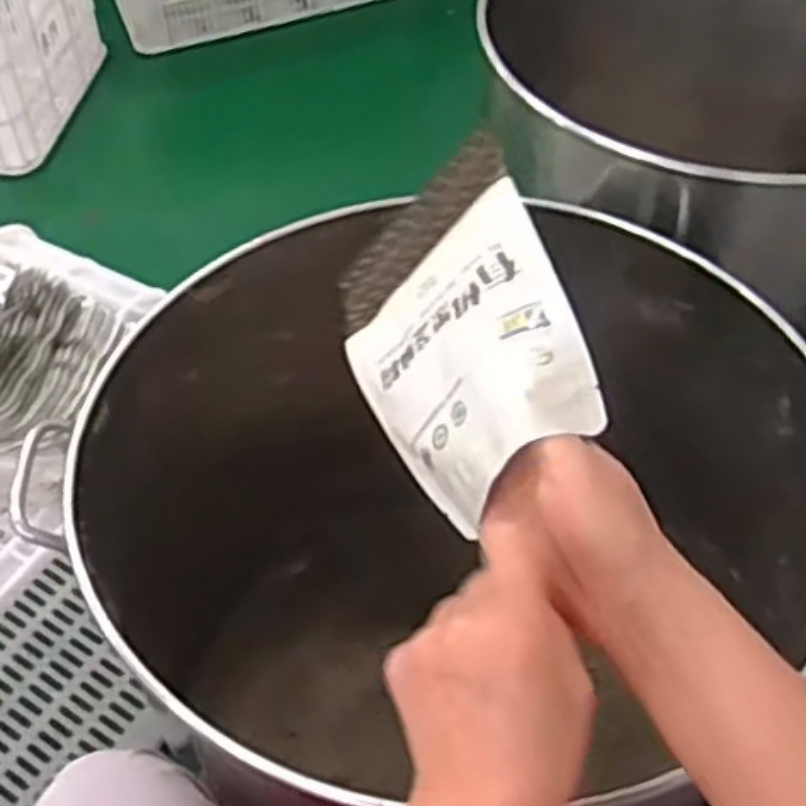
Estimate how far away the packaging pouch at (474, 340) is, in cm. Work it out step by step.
Opposite edges: (440, 172), (596, 439)
Real span ≈ 16.6 cm
Span in pixels = sqrt((596 - 440)^2 + (439 - 172)^2) = 309 px
Focal length ≈ 1030 px
Distance from the camera = focal length * real span / span in pixels = 1030 * 16.6 / 309 = 55.3 cm
